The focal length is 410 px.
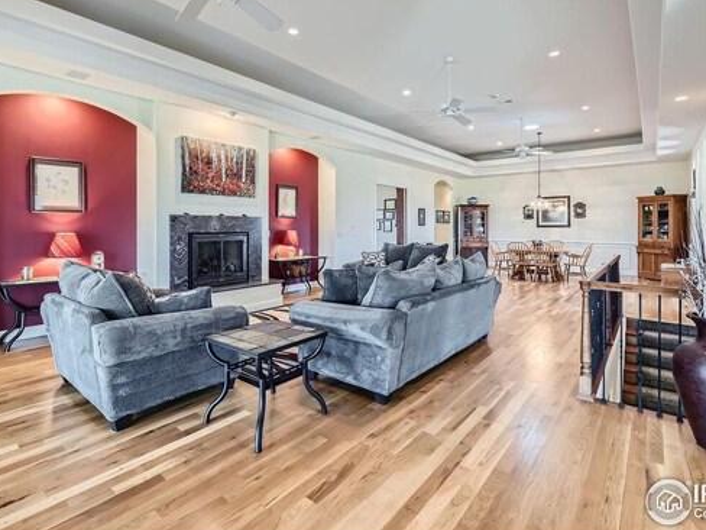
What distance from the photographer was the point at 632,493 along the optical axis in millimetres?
1997

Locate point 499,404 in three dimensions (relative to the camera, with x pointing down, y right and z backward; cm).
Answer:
(100, 107, -302)

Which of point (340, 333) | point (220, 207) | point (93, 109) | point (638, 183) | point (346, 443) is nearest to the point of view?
point (346, 443)

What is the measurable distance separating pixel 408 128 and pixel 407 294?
6497mm

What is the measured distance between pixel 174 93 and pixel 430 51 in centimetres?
309

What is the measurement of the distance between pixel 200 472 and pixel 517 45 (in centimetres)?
510

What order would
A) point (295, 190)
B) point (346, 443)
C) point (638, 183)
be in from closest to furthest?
point (346, 443)
point (295, 190)
point (638, 183)

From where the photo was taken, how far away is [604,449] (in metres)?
2.38

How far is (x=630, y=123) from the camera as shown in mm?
8323

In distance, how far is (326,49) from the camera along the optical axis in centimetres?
471

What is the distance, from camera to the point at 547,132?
360 inches

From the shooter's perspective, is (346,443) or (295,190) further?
(295,190)

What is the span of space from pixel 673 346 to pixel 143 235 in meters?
6.89

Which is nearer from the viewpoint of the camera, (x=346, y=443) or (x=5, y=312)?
(x=346, y=443)

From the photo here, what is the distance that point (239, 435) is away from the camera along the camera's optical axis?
2604mm

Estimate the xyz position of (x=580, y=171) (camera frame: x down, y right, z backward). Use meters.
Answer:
(-2.54, 6.16, -10.87)

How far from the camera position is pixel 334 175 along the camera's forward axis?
825cm

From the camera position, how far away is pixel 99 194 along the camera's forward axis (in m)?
5.16

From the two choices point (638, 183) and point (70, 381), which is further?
point (638, 183)

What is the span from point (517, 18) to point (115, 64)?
413cm

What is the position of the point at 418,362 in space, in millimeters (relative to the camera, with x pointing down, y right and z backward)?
(774, 531, -3331)

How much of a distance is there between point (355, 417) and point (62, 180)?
14.6ft

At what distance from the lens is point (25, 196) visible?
4.61 metres
